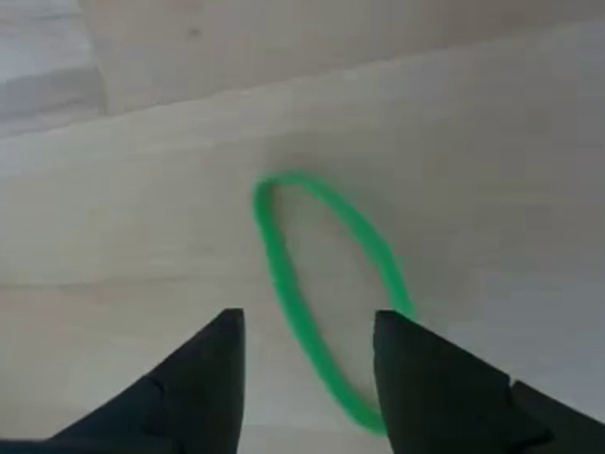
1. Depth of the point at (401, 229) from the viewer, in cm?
Approx. 12cm.
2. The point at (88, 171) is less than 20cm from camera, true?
Yes.
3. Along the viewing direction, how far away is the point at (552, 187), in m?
Approx. 0.11m.
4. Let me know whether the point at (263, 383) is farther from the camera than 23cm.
No.
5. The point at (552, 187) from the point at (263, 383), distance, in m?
Approx. 0.09m.
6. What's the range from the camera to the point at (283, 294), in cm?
Approx. 14cm.
